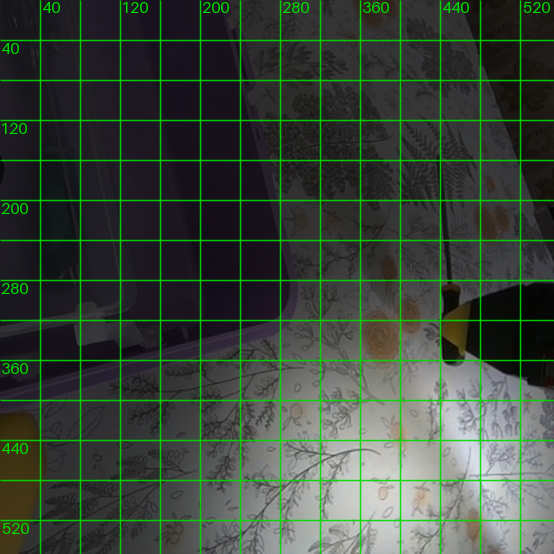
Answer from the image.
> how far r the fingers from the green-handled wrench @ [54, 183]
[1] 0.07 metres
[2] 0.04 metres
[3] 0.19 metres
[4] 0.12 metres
3
